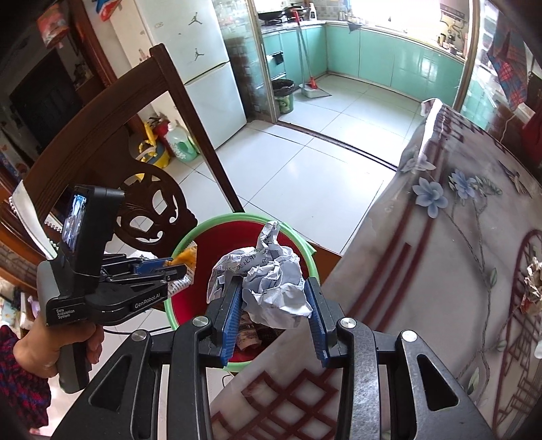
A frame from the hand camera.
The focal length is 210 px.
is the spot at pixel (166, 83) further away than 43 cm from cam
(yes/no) No.
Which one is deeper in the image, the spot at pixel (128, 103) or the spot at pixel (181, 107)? The spot at pixel (181, 107).
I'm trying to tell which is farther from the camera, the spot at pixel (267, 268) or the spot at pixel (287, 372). The spot at pixel (287, 372).
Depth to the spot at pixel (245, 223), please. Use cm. About 35.0 cm.
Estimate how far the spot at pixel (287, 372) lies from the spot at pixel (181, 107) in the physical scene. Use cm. About 44.3 cm.
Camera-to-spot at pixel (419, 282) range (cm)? About 17.5 cm.
